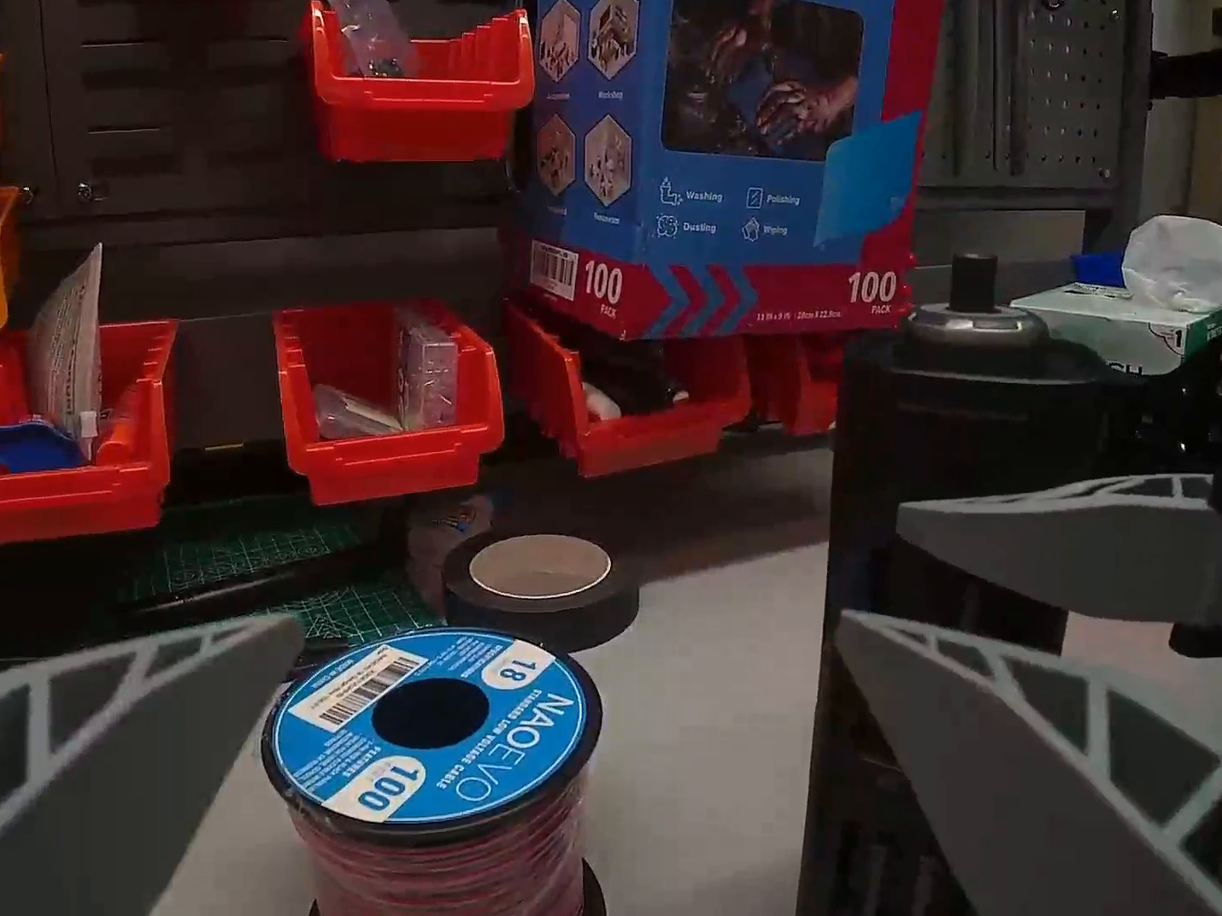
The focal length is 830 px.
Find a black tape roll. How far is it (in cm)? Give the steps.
Pixel: (549, 588)
Endpoints: (445, 561), (636, 615)
Apparent span = sqrt((636 - 445)^2 + (615 - 561)^2) = 198 px
Physical span: about 11.2 cm
Depth = focal length * physical span / apparent span = 830 * 11.2 / 198 = 46.9 cm
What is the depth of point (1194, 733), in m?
0.07
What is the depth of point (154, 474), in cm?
35.7
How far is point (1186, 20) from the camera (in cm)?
79.7
